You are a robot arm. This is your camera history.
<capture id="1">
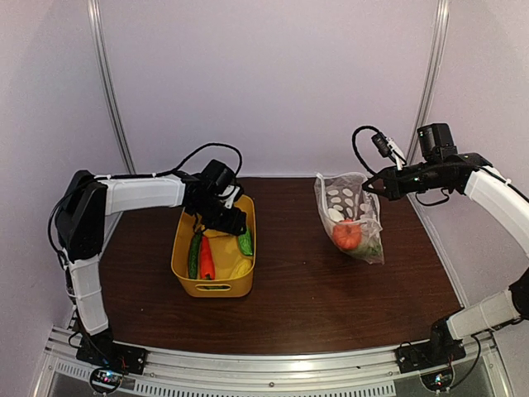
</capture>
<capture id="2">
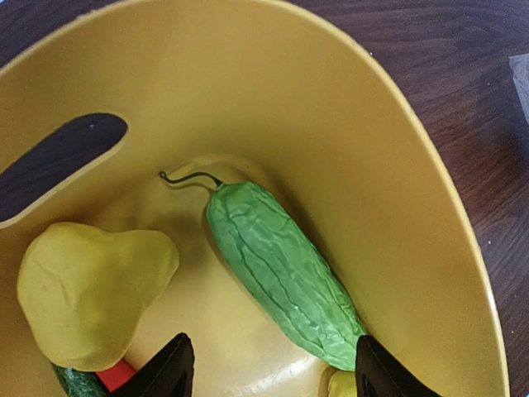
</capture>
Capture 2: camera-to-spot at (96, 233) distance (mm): 113
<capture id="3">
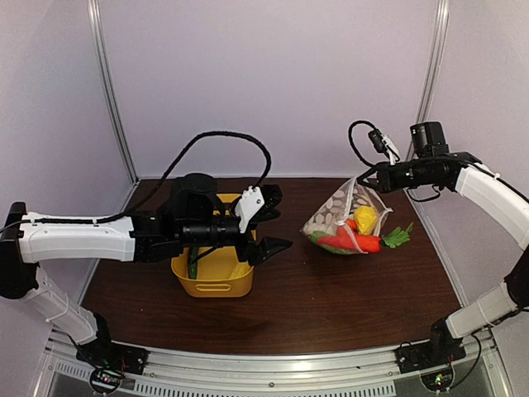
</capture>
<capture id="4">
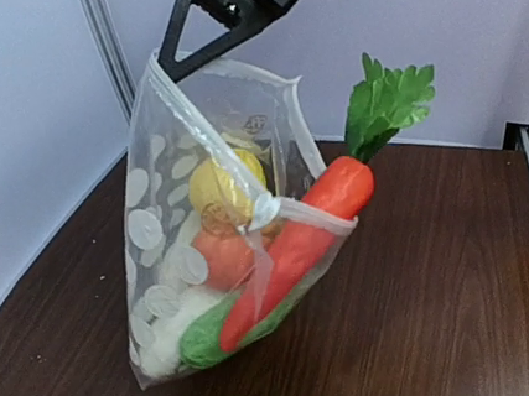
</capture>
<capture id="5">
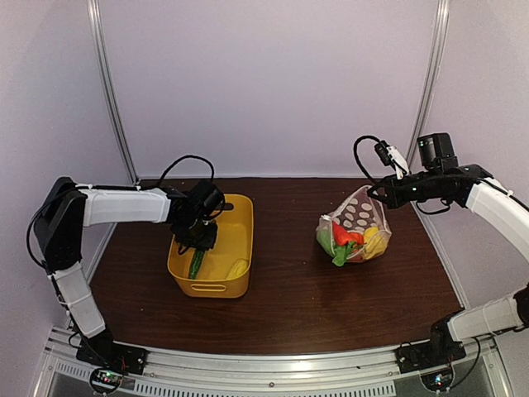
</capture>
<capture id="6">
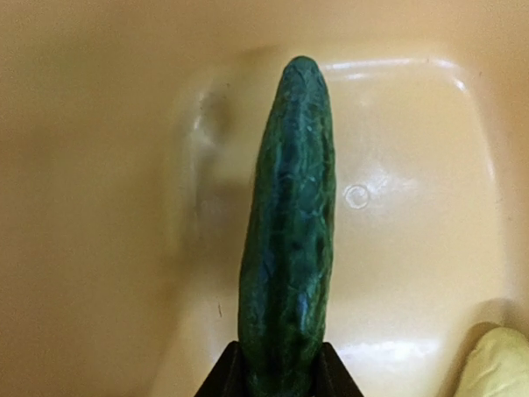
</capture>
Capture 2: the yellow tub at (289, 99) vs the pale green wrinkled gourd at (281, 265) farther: pale green wrinkled gourd
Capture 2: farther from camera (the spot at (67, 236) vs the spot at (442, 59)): spot at (442, 59)
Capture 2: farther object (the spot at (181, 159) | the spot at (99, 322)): spot at (181, 159)
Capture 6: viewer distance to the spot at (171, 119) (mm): 138
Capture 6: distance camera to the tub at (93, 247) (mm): 94
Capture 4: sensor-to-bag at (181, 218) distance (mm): 275
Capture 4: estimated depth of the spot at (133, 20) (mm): 702
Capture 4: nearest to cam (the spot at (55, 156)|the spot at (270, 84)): spot at (270, 84)
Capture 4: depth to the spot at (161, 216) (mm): 278
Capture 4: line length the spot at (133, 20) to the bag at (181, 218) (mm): 580
